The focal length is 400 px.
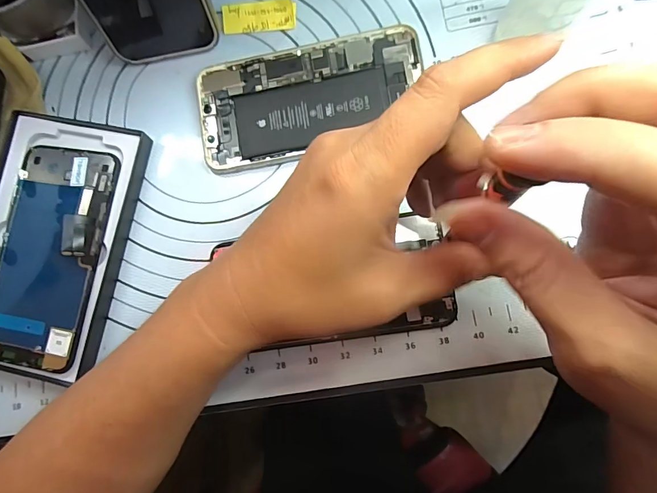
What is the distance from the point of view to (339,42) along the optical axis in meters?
0.270

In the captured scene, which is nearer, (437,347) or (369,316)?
(369,316)

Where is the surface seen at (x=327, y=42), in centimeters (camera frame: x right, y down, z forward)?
(-0.1, -13.4, 27.0)

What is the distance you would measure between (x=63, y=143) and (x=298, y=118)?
0.162m

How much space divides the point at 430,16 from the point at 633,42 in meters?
0.122

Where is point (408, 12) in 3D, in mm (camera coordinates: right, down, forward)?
(52, -154, 276)

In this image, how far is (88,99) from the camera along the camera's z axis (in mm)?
284

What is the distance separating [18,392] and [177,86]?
0.232m

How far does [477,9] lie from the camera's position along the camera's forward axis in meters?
0.272

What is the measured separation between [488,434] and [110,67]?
37.81 inches

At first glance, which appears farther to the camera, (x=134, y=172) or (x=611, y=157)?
(x=134, y=172)

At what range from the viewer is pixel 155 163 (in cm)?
27.2

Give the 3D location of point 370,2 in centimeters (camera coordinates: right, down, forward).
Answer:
(2.8, -16.4, 28.0)

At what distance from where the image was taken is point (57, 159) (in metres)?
0.263

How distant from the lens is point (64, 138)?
26.7 cm

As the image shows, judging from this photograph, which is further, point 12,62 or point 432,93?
point 12,62

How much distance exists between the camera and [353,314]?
0.516 ft

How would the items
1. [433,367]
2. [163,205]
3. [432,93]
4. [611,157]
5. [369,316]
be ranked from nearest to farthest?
1. [611,157]
2. [432,93]
3. [369,316]
4. [433,367]
5. [163,205]

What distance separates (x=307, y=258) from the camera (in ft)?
0.493

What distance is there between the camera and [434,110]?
0.137 m

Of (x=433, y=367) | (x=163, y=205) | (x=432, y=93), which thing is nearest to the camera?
(x=432, y=93)

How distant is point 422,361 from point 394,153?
0.148 m

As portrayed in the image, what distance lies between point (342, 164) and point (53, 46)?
27.7 cm
